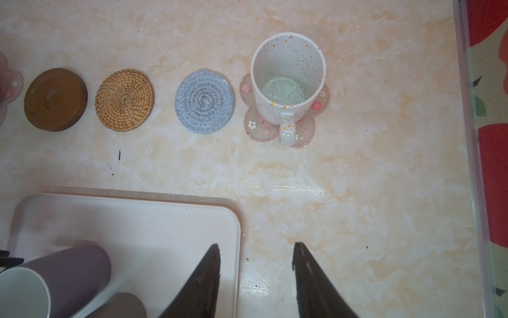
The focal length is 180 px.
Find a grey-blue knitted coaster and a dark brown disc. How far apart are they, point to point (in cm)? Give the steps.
Grey-blue knitted coaster: at (203, 97), depth ≈ 31.0 cm
Dark brown disc: at (57, 93), depth ≈ 32.5 cm
Gap across the image ≈ 27.4 cm
Depth gap = 32.5 - 31.0 = 1.5 cm
Total distance = √(gap across the image² + depth gap²) = √(27.4² + 1.5²) = 27.4 cm
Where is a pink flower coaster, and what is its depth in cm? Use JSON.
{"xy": [262, 131], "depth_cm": 30.3}
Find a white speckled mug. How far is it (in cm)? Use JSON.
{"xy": [288, 66], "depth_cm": 27.2}
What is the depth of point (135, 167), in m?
0.307
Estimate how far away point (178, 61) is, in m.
0.329
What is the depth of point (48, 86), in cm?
32.7
